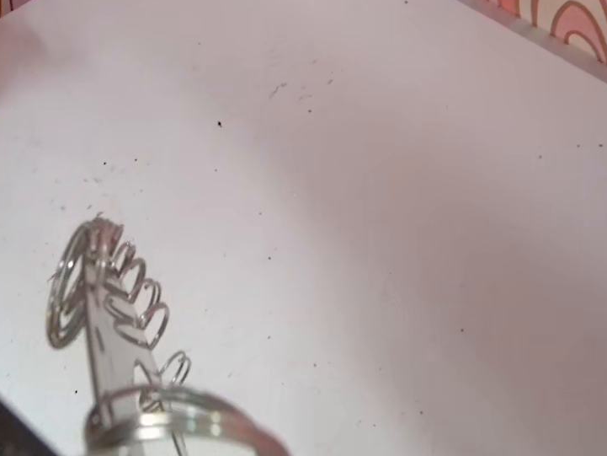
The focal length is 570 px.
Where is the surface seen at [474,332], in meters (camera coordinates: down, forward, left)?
(0.066, 0.432, -0.110)

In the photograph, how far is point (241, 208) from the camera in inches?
18.64

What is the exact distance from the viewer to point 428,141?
517mm

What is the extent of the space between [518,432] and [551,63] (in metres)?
0.319

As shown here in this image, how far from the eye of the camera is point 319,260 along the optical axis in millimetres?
454

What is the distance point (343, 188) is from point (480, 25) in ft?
0.750

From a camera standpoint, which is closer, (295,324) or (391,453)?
(391,453)

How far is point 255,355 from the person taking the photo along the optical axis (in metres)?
0.413

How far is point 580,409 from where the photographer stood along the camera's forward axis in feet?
1.353

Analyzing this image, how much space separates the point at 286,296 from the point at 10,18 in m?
0.445

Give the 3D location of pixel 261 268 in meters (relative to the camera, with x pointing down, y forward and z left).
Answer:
(0.029, 0.446, 0.038)

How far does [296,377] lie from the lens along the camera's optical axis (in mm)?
407

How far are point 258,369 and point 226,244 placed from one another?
3.89 inches

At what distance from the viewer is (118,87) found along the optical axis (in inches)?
21.17

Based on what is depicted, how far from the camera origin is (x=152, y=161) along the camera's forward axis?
493 millimetres

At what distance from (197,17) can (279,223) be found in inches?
10.31

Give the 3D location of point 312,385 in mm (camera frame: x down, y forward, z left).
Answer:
(100, 405, -1)

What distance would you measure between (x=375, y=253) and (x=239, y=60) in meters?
0.234

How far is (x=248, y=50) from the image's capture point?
56.7 centimetres
